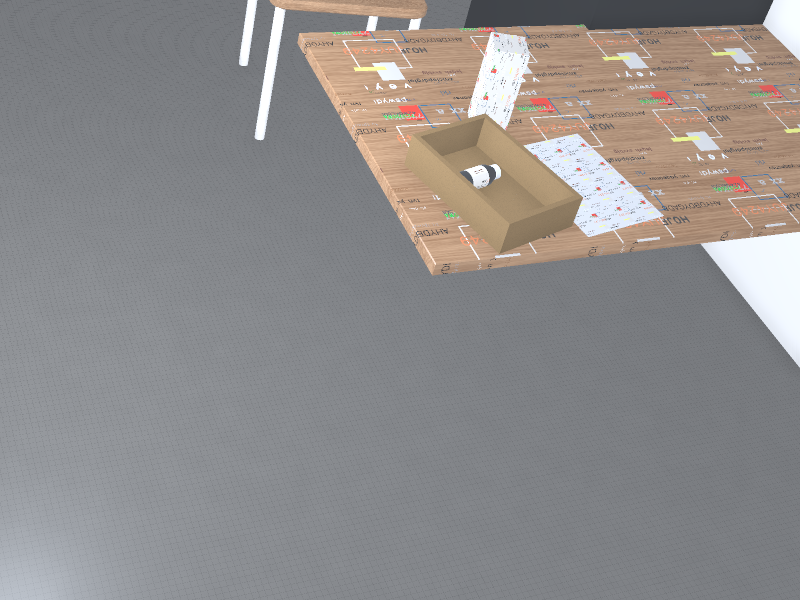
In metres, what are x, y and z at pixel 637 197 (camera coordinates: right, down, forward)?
(0.498, -0.215, 2.645)

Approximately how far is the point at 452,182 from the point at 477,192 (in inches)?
2.65

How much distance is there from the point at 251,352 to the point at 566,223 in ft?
2.928

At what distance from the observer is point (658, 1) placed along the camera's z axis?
10.374ft

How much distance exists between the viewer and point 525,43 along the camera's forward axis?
260.7 centimetres

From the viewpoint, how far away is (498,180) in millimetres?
2580

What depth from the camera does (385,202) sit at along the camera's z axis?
11.608ft

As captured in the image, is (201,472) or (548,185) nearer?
(548,185)

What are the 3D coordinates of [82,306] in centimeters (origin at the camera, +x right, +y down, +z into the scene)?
(-75.5, 1.5, 299.7)

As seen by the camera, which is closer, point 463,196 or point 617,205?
point 463,196

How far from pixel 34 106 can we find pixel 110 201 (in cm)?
45.1

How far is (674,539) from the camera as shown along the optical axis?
2849mm

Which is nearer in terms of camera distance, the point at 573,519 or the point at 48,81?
the point at 573,519

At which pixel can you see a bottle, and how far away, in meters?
(482,175), 2.513 meters

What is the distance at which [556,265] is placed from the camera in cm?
349.1

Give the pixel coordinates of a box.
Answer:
[500,77]

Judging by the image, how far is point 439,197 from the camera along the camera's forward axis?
250.0 cm

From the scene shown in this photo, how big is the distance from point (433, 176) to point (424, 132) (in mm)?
96

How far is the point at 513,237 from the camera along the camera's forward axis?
94.55 inches
